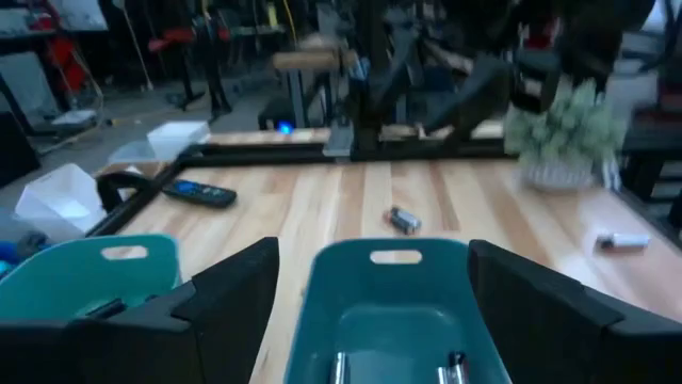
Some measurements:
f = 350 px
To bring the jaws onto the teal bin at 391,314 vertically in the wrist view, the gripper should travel 170mm down.
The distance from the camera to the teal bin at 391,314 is 339mm.
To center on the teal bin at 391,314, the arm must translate right.
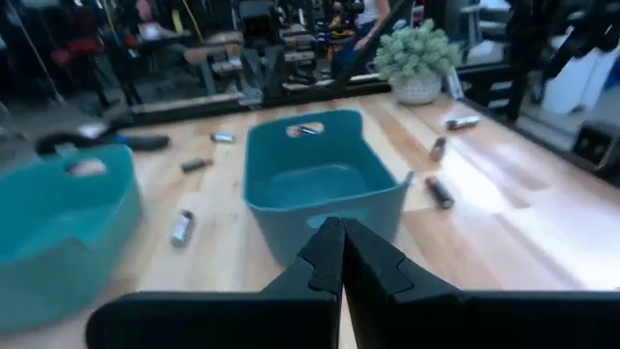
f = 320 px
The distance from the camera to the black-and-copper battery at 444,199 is 338mm.
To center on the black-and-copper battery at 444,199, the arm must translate right.
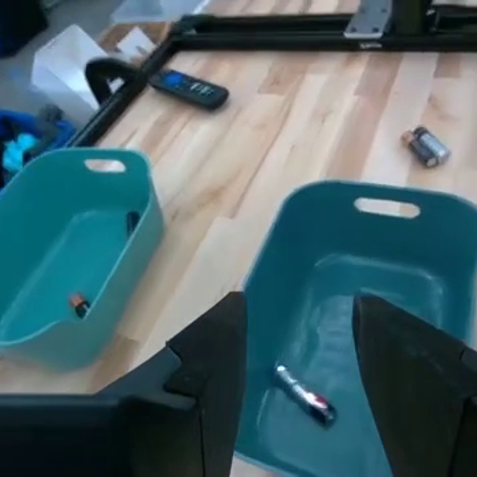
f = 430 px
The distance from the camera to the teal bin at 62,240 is 462mm.
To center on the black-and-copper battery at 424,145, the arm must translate right.
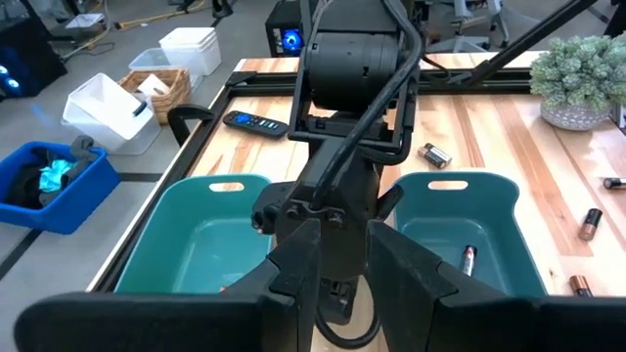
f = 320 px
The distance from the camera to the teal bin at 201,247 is 435mm.
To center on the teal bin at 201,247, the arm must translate left.
